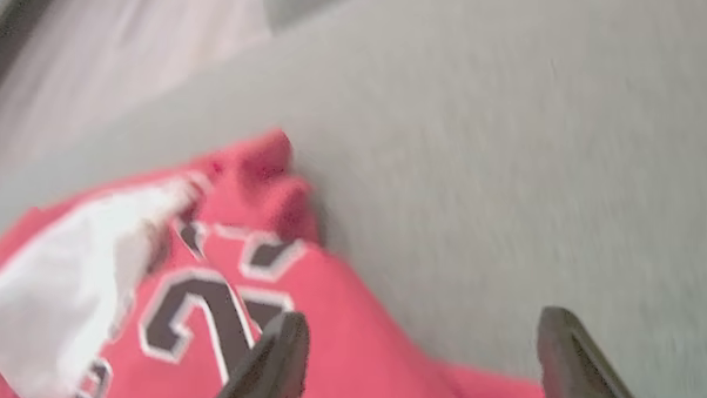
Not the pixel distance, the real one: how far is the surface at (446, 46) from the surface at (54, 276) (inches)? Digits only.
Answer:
9.1
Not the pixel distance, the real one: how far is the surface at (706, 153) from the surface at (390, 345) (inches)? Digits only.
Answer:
4.9
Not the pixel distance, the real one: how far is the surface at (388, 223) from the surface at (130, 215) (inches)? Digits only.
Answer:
4.9
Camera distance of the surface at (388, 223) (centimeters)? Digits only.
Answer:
24.9
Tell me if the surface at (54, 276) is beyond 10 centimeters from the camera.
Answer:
yep
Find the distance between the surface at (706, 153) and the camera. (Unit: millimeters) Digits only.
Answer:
189
